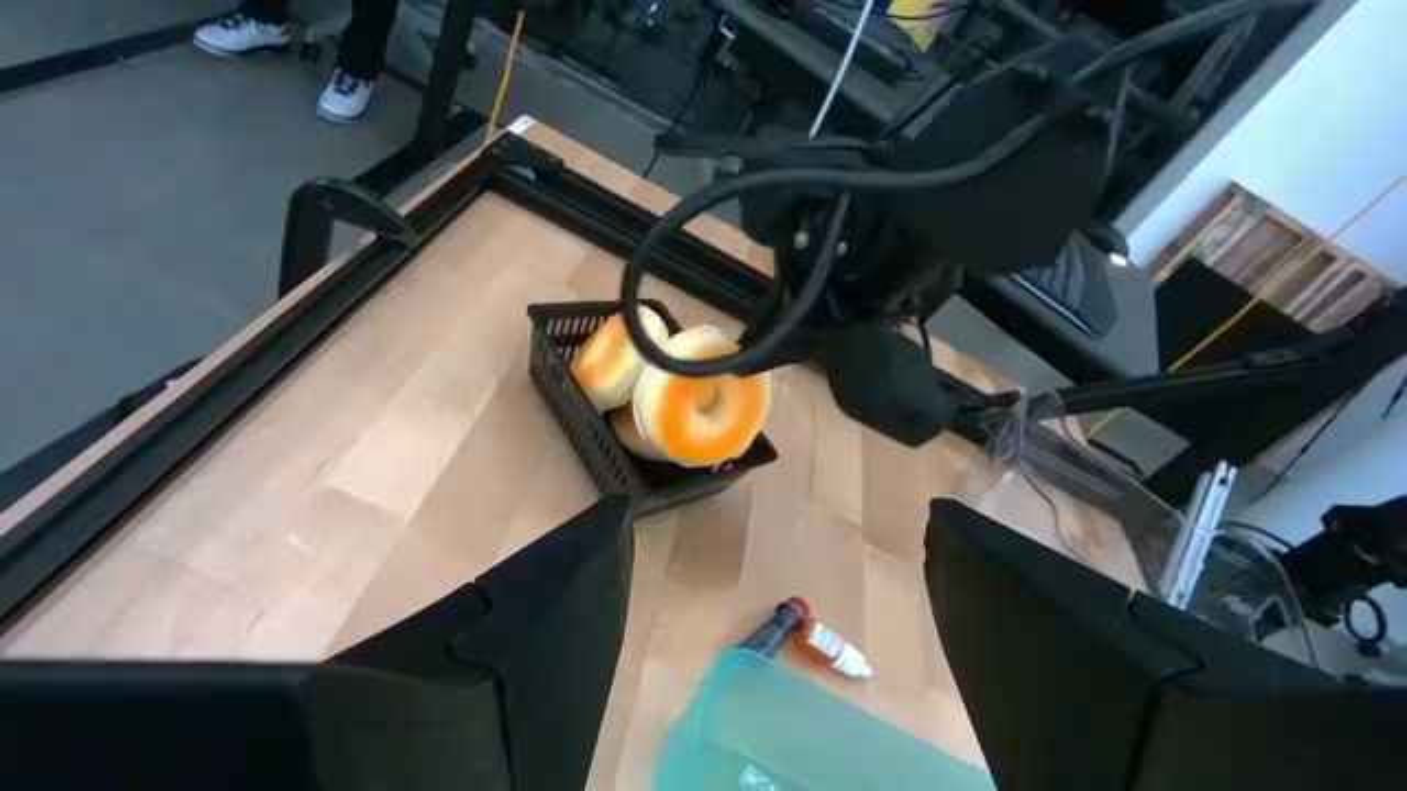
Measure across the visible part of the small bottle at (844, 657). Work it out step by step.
True size ≈ 5.3 cm
Endpoints: (799, 630), (871, 673)
Apparent size = √((871 − 799)² + (673 − 630)²) = 84 px
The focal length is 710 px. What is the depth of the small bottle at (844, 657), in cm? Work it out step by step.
Depth = focal length × true size ÷ apparent size = 710 × 5.3 ÷ 84 = 44.8 cm
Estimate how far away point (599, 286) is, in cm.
60.3
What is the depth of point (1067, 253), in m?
1.085
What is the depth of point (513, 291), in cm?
54.4
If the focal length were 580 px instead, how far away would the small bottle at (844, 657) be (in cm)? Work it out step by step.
Depth = focal length × true size ÷ apparent size = 580 × 5.3 ÷ 84 = 36.6 cm
